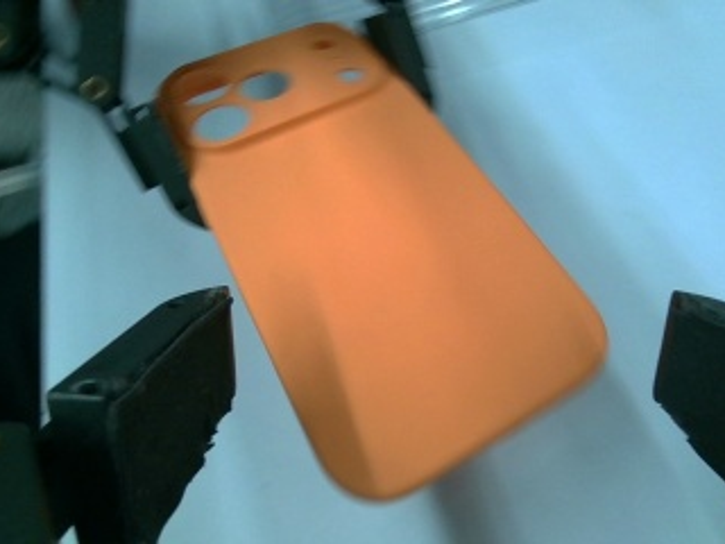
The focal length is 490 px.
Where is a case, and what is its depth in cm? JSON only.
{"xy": [393, 295], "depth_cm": 11.9}
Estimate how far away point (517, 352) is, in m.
0.111
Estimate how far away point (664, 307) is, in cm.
19.4
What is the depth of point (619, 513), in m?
0.162
